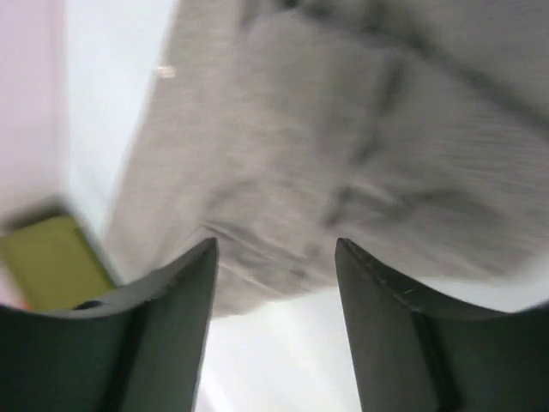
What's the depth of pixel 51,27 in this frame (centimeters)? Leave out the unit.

36.5

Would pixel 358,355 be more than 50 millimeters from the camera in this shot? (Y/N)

Y

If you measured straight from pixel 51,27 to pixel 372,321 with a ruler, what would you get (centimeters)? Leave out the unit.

45.6

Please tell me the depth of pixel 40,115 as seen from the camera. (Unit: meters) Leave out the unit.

0.466

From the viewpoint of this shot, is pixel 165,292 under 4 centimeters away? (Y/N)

N

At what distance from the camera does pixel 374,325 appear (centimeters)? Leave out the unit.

10.1

